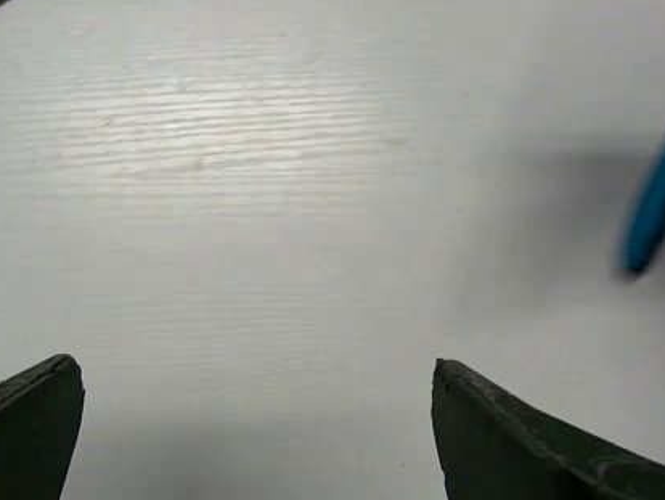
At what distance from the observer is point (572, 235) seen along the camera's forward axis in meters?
0.367

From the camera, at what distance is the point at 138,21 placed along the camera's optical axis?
31.4 cm

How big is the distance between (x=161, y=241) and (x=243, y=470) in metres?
0.126

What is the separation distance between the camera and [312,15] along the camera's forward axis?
13.21 inches

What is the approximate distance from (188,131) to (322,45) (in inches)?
3.26

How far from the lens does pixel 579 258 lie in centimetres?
36.8

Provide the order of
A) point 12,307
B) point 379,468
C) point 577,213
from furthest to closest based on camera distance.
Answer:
point 577,213
point 379,468
point 12,307

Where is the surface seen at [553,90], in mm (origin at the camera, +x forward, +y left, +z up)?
(367, -121, 87)

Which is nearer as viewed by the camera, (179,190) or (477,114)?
(179,190)

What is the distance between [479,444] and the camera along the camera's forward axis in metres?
0.114

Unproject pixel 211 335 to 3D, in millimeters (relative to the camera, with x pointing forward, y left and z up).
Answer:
(318, 62, -44)

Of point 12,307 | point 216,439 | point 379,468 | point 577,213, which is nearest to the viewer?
point 12,307

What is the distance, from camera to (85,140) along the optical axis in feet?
1.006

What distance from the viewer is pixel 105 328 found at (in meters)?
0.306

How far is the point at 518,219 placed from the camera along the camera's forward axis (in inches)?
14.16

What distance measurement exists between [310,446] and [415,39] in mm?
223

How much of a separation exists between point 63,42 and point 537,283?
0.279 metres

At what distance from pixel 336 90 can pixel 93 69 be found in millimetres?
123

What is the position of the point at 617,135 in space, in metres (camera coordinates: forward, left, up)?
(0.375, -0.160, 0.064)

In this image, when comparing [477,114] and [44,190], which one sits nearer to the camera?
[44,190]

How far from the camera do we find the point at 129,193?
31.1 cm

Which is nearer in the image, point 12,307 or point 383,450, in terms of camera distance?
point 12,307

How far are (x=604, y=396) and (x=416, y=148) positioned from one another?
17.9 centimetres
